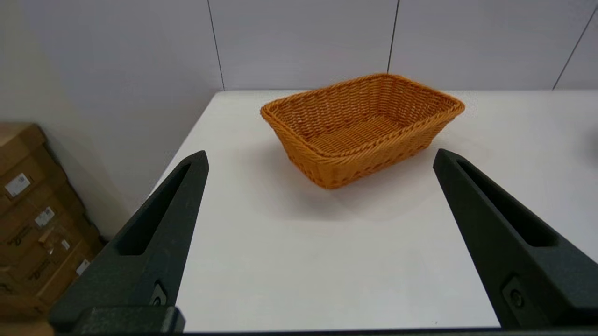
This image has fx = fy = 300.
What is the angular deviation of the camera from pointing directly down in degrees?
51
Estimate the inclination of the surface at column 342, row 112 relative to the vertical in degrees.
17
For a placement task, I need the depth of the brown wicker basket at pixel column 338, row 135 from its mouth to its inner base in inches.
3.2
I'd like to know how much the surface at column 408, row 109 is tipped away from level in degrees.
77
